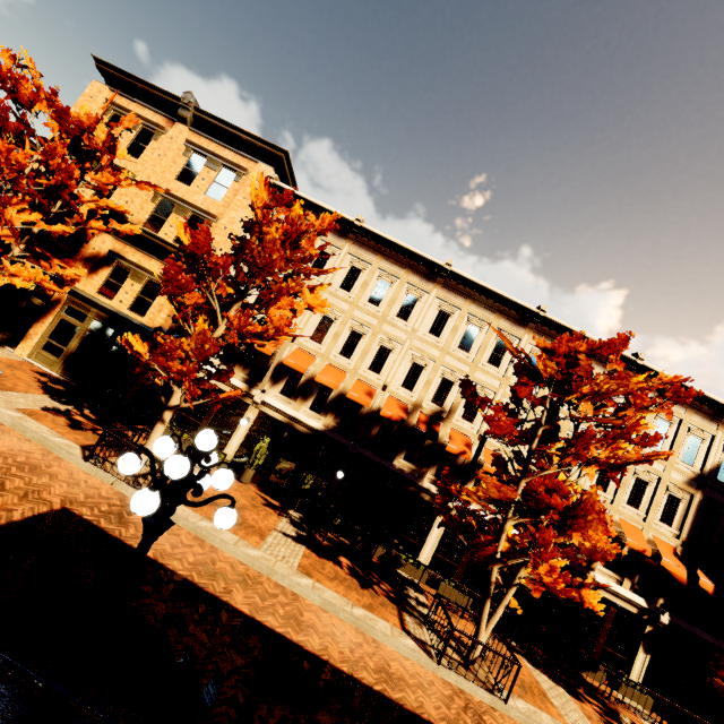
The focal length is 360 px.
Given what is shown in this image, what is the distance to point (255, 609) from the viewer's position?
8.16 metres

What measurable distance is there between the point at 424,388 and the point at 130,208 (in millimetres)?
17202

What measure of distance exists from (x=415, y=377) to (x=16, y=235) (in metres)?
16.6

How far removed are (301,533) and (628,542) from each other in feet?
45.1

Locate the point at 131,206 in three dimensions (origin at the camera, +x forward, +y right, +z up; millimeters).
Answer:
(18219, -11586, 7828)

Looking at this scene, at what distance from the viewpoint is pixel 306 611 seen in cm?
911

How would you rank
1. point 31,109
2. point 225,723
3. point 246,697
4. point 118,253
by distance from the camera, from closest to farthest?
point 225,723
point 246,697
point 31,109
point 118,253

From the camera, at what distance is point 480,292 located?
1791 cm

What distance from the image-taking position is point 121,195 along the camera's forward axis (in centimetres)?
1847

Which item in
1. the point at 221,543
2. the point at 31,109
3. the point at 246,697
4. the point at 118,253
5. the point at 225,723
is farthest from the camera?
the point at 118,253

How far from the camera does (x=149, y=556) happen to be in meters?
8.05

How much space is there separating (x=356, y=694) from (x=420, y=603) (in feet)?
21.4

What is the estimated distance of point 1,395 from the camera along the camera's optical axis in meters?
11.8

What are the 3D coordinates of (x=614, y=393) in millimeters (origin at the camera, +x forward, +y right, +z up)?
(11266, 7868, -968)

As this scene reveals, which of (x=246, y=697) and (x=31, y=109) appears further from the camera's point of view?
(x=31, y=109)

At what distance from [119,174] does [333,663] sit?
17924 mm

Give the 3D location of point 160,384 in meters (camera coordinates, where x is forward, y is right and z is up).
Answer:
(12.14, -6.77, -0.74)

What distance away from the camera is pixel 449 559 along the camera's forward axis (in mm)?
16156

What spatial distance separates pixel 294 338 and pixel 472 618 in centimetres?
1404

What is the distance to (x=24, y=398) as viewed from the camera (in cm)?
1242

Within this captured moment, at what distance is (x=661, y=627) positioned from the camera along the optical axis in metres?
15.6

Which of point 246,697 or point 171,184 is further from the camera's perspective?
point 171,184

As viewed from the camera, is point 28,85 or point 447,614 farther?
point 28,85
